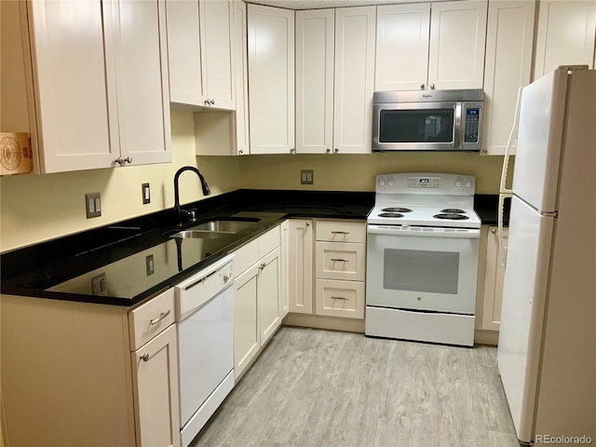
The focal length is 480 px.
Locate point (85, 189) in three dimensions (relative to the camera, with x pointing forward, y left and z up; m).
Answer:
(2.25, 1.00, 0.16)

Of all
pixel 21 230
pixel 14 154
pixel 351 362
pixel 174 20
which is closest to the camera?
pixel 14 154

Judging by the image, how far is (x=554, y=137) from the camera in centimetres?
188

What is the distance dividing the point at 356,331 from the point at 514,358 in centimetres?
136

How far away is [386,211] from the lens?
3.54 m

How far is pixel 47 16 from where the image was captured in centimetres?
159

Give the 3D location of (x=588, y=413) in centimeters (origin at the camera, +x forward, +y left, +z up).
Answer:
(209, -127, -83)

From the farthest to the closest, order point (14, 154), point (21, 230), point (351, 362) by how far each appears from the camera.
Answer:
point (351, 362)
point (21, 230)
point (14, 154)

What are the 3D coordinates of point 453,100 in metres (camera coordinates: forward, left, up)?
(3.27, -1.07, 0.84)

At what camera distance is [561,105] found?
1857 mm

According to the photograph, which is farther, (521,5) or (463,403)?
(521,5)

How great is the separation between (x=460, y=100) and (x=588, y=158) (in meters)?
1.51

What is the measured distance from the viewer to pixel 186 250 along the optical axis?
2.25 metres

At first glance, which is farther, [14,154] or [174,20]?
[174,20]

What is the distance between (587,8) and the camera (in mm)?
2961

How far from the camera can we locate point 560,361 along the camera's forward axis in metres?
2.06

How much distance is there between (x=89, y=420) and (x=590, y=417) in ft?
6.79

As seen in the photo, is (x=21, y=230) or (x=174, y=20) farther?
(x=174, y=20)

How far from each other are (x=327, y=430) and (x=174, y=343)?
3.17 ft

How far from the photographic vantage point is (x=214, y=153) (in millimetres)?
3301

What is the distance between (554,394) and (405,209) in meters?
1.82

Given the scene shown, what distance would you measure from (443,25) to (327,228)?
161 centimetres

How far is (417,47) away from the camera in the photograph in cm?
333
